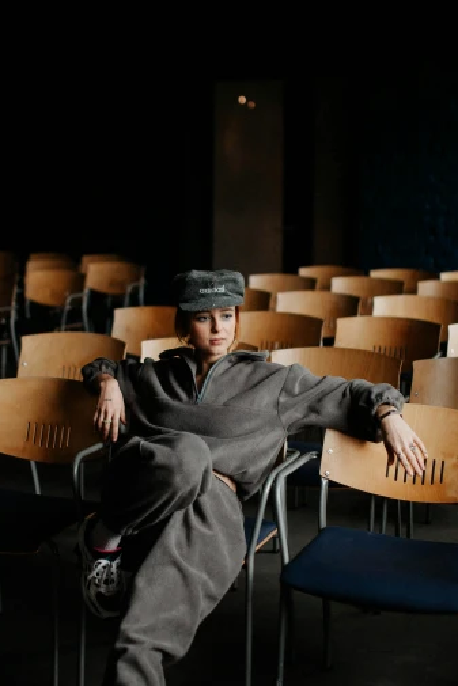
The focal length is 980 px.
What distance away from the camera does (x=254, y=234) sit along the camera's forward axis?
34.4 ft

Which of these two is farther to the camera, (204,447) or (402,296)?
(402,296)

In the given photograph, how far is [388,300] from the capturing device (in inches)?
212

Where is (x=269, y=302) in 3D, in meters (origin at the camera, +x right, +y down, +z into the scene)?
(0.23, -0.23, 5.67)

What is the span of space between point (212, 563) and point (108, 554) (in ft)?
0.90

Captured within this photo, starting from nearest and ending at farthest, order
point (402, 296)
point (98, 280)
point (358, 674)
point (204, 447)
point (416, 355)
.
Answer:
point (204, 447)
point (358, 674)
point (416, 355)
point (402, 296)
point (98, 280)

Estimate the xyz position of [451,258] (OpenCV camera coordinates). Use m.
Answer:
(2.02, -0.76, 9.05)

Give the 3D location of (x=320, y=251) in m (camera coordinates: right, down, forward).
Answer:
(0.91, -0.91, 9.99)

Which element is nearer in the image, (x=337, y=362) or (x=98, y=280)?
(x=337, y=362)

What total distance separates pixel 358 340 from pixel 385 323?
0.48 ft

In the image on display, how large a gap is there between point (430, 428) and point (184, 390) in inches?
27.6

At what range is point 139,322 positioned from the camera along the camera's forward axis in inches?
201

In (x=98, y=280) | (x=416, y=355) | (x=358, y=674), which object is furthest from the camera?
(x=98, y=280)

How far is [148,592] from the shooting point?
7.58 feet

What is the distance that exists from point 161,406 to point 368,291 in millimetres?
3730

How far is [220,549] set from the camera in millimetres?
2470

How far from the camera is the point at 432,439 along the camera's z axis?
9.08 feet

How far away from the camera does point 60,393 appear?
3182 mm

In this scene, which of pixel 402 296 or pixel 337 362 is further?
pixel 402 296

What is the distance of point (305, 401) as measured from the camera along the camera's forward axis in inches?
108

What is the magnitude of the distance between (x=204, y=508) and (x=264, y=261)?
8.13m

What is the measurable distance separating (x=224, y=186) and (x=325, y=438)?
8.04 meters

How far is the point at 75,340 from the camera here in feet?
12.9
